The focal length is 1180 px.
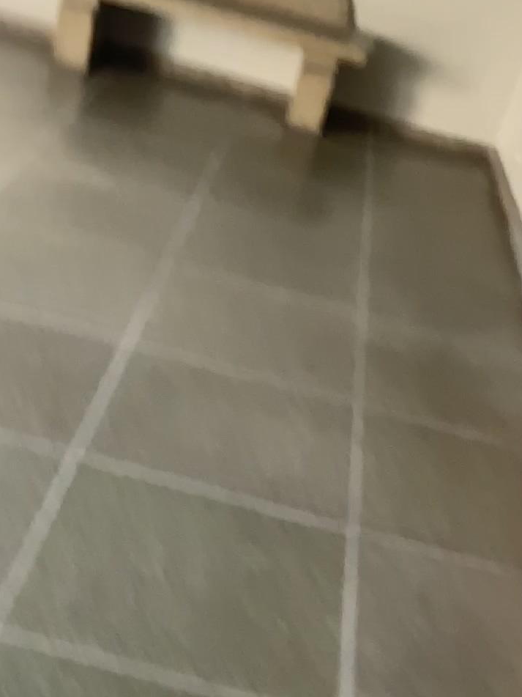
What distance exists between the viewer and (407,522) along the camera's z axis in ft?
9.56

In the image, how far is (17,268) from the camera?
146 inches

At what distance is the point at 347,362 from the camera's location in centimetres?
369

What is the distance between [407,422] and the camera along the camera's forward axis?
341 cm

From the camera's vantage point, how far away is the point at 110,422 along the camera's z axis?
2975 mm

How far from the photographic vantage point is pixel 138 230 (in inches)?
168

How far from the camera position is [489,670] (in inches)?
96.6

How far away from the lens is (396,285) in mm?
4415

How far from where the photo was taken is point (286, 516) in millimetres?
2792

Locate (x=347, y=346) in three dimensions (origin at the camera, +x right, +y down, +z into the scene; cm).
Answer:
(27, -1, 381)

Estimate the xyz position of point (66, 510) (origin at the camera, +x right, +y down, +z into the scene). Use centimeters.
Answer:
(-43, 36, 258)
